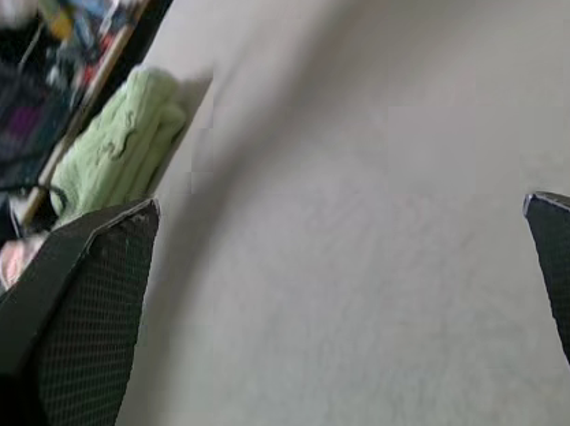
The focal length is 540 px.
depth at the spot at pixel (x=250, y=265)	28.6 centimeters.
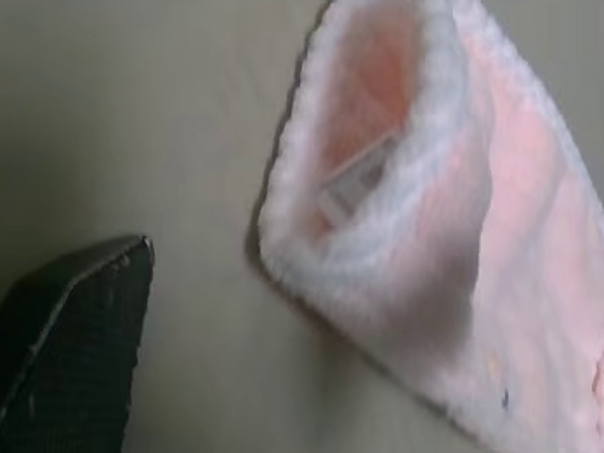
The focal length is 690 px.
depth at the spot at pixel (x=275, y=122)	12.2 centimeters.
